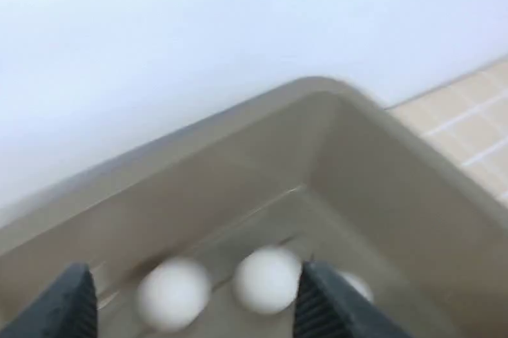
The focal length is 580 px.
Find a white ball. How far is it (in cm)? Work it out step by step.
Location: (175, 287)
Edges: (146, 322), (202, 266)
Span in pixels = √((202 − 146)² + (322 − 266)²) = 79 px
Physical span ≈ 5.1 cm
Distance = focal length × physical span ÷ span in pixels = 580 × 5.1 ÷ 79 = 37.4 cm
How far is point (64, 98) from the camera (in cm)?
26.7
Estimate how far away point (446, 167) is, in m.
0.362
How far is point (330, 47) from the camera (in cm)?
35.9
